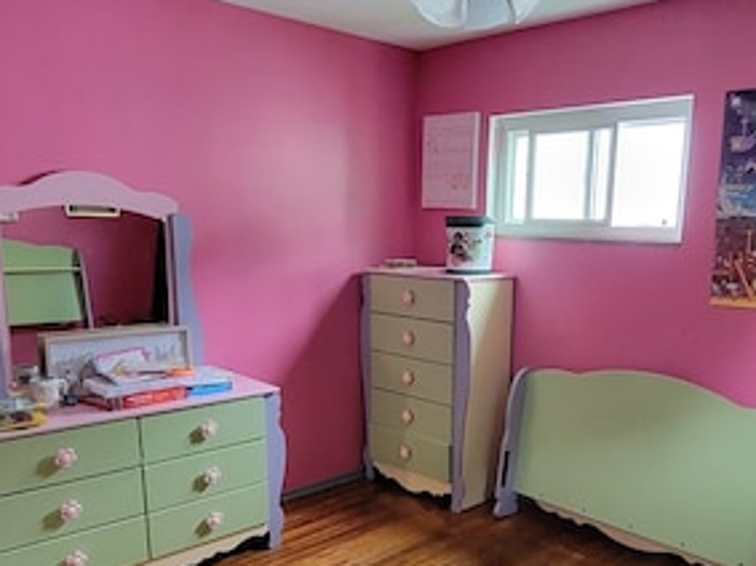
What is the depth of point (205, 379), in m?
2.531
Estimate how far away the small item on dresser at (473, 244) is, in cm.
301.8
